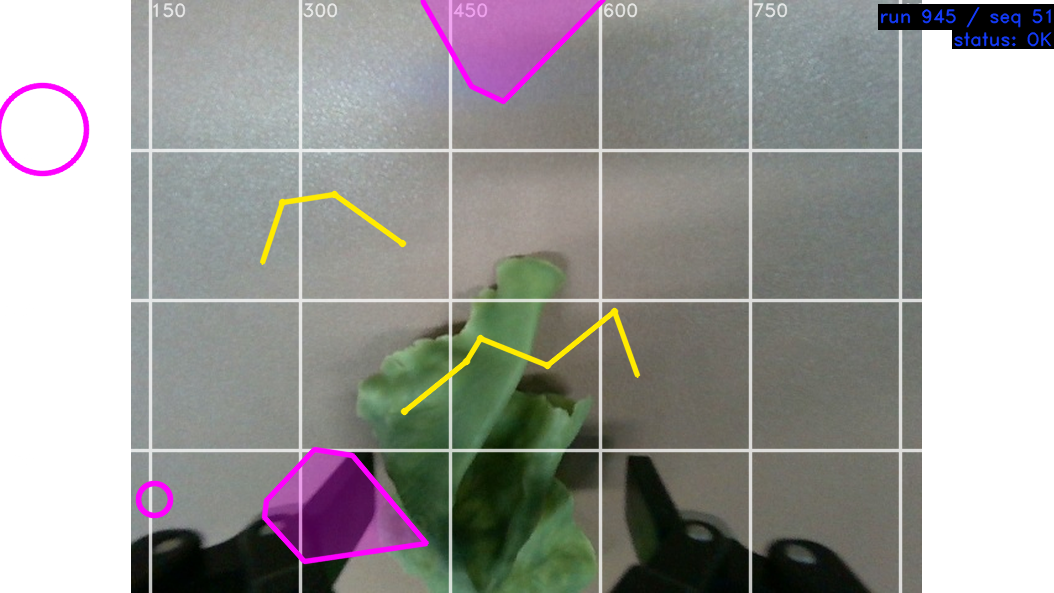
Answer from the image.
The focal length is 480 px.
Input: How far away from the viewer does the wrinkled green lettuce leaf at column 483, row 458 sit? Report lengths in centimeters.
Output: ~13.0 centimeters.
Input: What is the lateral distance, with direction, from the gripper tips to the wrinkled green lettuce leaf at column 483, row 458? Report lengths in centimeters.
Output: 0.2 centimeters to the left.
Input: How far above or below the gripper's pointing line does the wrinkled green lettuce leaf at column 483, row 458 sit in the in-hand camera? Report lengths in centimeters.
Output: 2.2 centimeters up.
